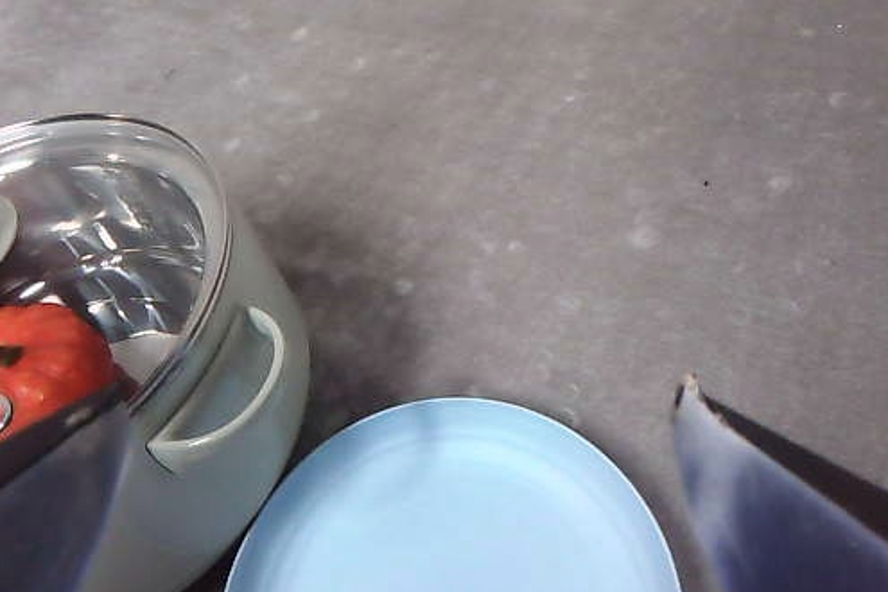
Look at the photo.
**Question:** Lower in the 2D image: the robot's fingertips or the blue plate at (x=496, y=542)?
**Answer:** The blue plate at (x=496, y=542).

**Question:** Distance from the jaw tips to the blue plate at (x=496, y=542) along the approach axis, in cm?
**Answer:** 18.9 centimeters.

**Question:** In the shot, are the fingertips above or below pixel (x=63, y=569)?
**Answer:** Above.

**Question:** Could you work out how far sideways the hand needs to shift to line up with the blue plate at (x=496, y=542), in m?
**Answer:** Right by 0.045 meters.

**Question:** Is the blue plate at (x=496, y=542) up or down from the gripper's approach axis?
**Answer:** Down.

